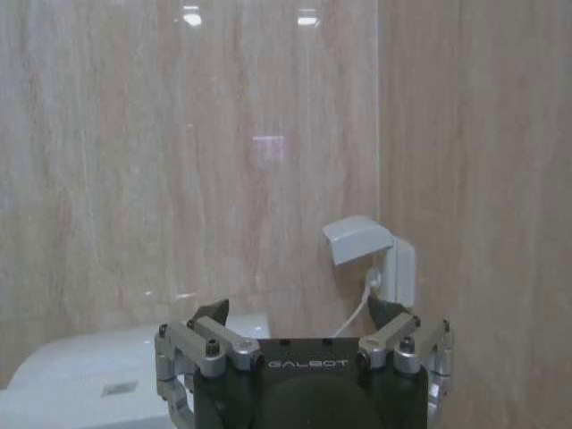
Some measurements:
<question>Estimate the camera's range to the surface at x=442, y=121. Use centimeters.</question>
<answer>41.8cm.</answer>
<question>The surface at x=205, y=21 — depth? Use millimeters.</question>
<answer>518mm.</answer>
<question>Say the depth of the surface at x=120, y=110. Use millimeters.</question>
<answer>506mm.</answer>
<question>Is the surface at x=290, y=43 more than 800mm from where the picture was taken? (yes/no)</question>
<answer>No.</answer>
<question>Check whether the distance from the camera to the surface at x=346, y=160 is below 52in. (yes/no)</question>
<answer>Yes.</answer>
